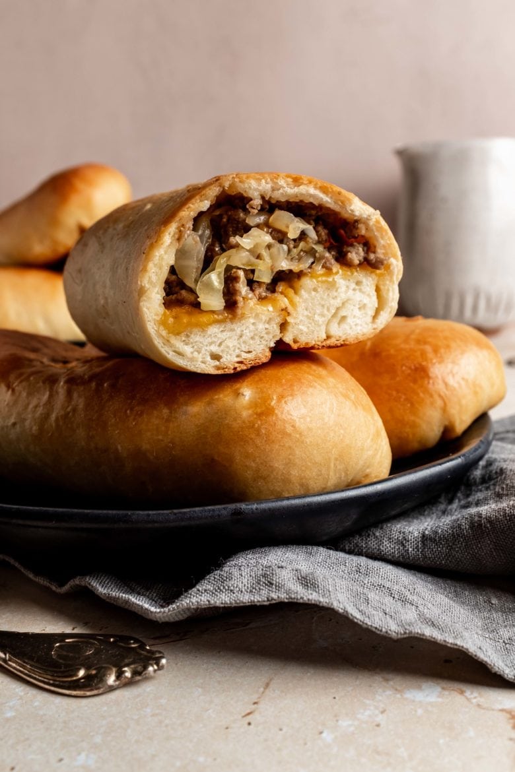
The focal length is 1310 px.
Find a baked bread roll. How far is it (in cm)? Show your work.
Pixel: (234, 272)
Endpoints: (65, 289), (399, 257)
Size in the image = √((399 - 65)² + (289 - 257)²) = 336 px
Actual size ≈ 9.0 cm
Depth = focal length × actual size / size in the image = 1310 × 9.0 / 336 = 35.1 cm
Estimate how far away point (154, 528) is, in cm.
31.4
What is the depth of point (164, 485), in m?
0.34
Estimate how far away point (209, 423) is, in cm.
33.9
